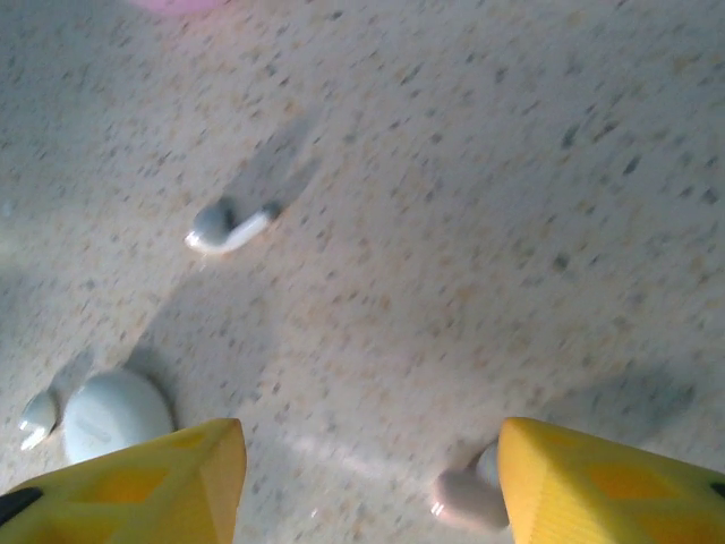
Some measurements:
What's nearer the camera in this picture, the spot at 671,394 or the spot at 326,112? Answer: the spot at 671,394
I'd like the distance from the camera to the spot at 564,87. Say it as you would aloud. Answer: one hundred twelve millimetres
Okay, the spot at 180,206 versus the spot at 443,370: which one's closer to the camera? Answer: the spot at 443,370
